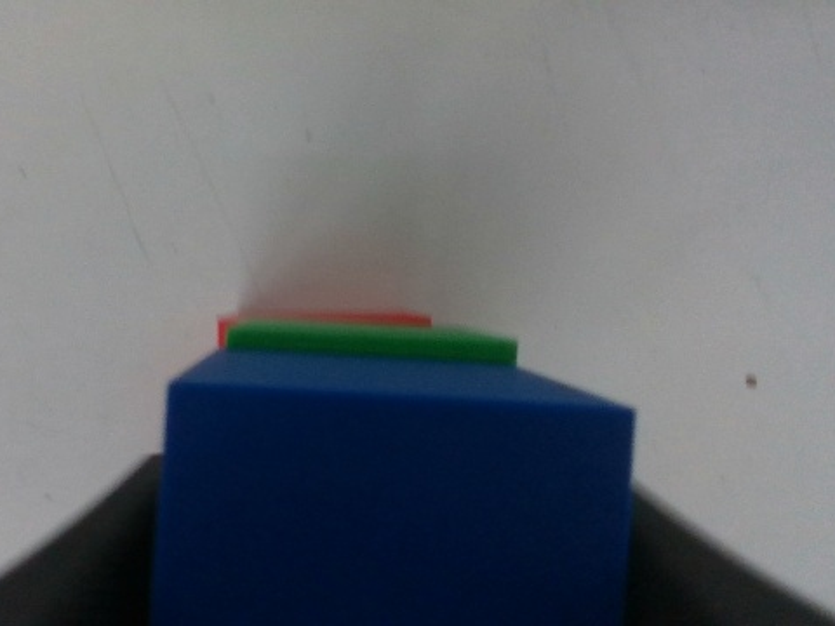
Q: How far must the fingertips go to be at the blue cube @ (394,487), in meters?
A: Approximately 0.022 meters.
